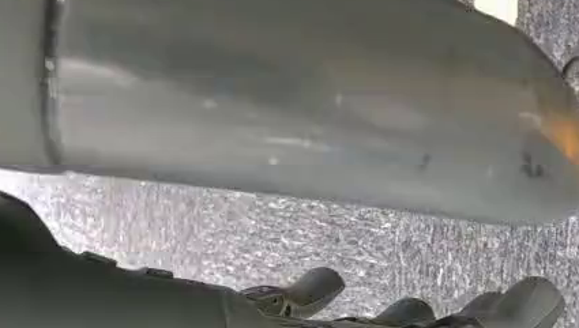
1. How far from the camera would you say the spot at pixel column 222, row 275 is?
45.4 in.
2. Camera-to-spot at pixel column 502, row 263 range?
26.7 in.
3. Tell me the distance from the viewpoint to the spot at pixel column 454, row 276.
28.8 in.
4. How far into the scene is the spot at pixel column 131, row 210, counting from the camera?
57.6 in.
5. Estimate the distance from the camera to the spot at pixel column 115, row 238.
60.1 in.
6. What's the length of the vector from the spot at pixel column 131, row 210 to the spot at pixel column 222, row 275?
15.9 in.
